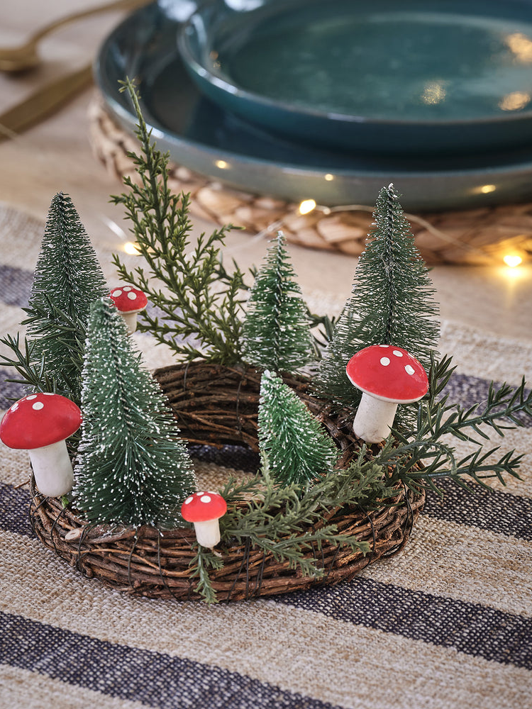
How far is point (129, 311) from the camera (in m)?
0.62
